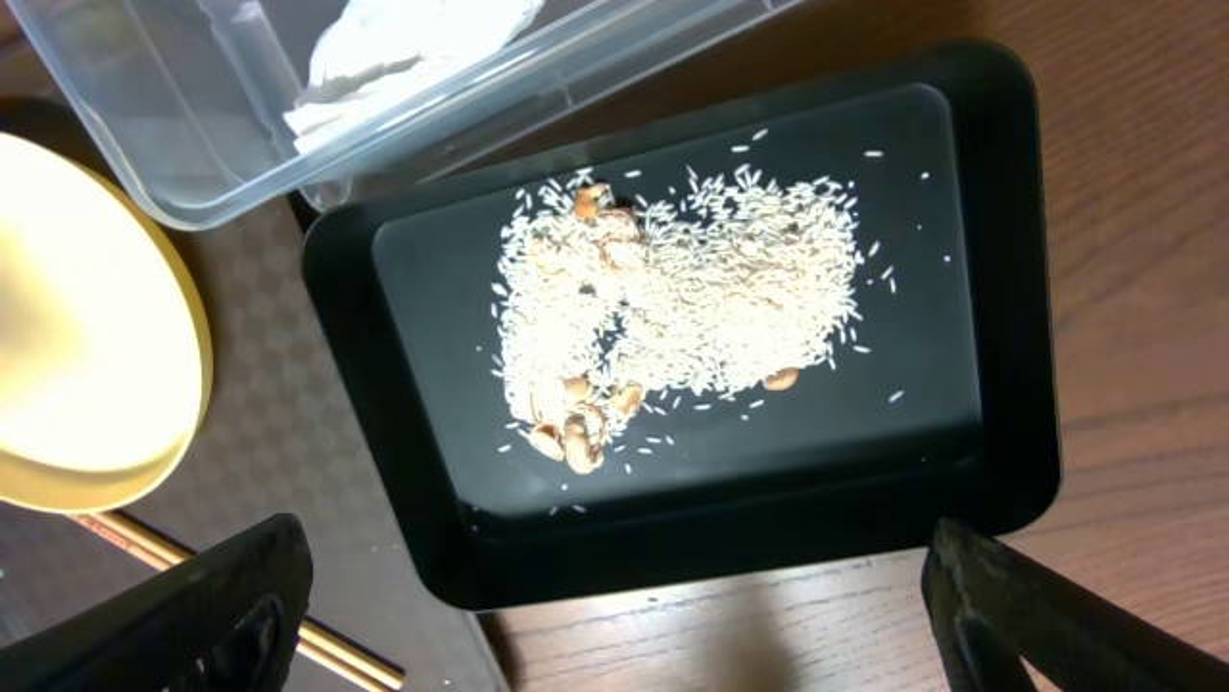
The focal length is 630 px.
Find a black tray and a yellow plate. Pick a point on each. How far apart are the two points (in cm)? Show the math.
Black tray: at (820, 481), depth ≈ 29.1 cm
Yellow plate: at (104, 329), depth ≈ 30.5 cm
Offset across the image ≈ 35.6 cm
Depth offset = 30.5 − 29.1 = 1.4 cm
Straight-line distance = √(offset across the image² + depth offset²) = √(35.6² + 1.4²) = 35.6 cm
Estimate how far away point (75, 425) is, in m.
0.323
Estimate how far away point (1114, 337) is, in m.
0.260
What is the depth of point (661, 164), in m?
0.256
